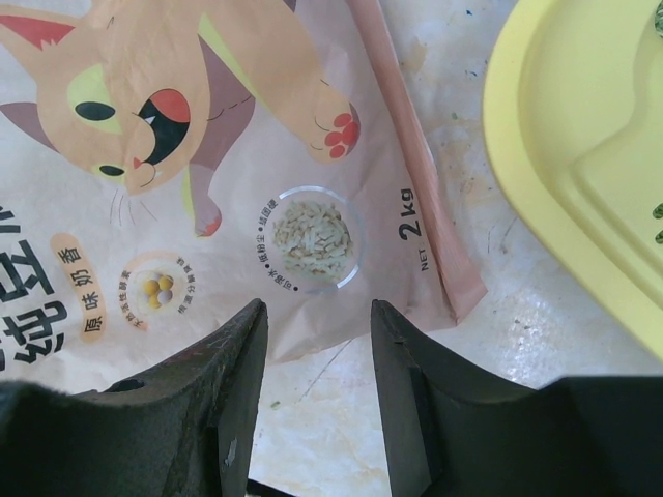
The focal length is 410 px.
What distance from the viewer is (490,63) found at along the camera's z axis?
0.147 metres

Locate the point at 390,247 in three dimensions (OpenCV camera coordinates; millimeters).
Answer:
(28, -2, 198)

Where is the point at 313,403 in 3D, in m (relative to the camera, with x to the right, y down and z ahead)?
(-0.011, 0.093, 0.250)

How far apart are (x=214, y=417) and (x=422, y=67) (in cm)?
22.1

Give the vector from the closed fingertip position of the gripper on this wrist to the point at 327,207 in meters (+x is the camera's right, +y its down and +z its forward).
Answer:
(0.002, -0.041, 0.039)

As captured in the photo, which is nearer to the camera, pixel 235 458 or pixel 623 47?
pixel 235 458

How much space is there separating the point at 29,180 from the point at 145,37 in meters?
0.076

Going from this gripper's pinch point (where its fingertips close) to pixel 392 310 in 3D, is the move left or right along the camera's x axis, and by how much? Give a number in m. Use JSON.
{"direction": "right", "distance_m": 0.023}

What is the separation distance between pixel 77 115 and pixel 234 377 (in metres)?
0.135

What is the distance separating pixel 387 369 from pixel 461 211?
0.464 ft

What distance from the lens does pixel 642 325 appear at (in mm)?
137

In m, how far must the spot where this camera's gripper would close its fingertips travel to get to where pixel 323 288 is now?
0.045

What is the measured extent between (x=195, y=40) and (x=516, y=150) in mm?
132

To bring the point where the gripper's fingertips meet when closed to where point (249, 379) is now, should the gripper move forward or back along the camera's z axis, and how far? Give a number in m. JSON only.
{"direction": "back", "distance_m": 0.040}

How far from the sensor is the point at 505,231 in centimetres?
22.3

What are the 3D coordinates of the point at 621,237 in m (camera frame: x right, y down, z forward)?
(0.095, -0.005, 0.132)

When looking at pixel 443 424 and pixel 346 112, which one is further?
pixel 346 112

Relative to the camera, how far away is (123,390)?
0.068 m

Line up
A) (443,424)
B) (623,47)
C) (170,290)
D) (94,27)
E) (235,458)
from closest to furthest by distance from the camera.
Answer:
(443,424)
(235,458)
(623,47)
(94,27)
(170,290)

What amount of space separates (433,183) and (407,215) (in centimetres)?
4.1

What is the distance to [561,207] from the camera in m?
0.141

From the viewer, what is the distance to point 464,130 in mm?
227

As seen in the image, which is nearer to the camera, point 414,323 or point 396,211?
point 396,211

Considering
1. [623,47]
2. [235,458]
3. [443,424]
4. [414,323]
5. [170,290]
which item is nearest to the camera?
[443,424]

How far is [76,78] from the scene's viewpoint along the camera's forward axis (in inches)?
6.25

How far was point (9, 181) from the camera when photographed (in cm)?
16.5

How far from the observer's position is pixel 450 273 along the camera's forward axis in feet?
0.754
